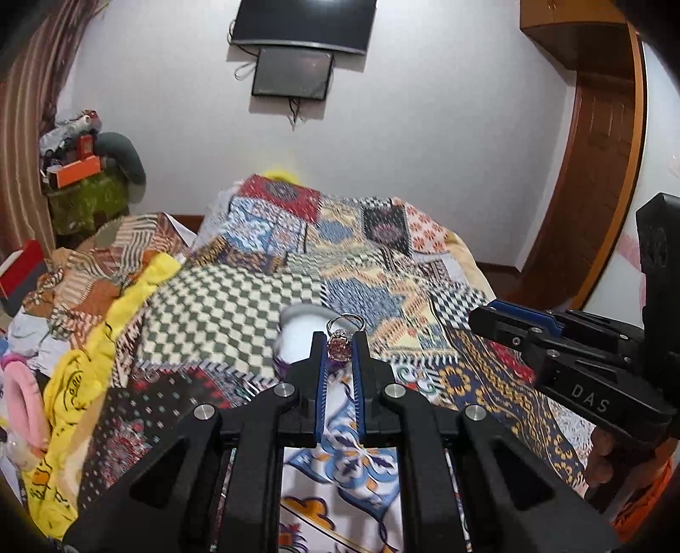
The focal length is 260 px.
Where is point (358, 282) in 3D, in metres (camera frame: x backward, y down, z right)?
(-0.435, 0.013, 0.029)

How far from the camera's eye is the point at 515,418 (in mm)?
195

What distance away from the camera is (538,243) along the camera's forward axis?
1.708 m

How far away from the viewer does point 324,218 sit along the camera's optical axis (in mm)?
764

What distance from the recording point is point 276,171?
4.545 ft

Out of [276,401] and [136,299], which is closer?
[276,401]

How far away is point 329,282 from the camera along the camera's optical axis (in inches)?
15.95

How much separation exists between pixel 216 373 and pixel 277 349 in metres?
0.071

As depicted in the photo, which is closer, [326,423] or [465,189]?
[326,423]

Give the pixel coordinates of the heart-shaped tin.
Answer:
[297,327]

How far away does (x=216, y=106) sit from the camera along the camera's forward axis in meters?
1.107

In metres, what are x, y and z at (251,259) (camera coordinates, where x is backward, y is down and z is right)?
(-0.459, -0.027, -0.163)

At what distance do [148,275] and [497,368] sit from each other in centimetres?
65.8

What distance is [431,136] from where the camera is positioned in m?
1.358

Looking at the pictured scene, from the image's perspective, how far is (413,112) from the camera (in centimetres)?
126.8

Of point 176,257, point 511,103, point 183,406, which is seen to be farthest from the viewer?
point 511,103

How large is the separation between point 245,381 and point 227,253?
0.296 metres

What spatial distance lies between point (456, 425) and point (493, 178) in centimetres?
195.7
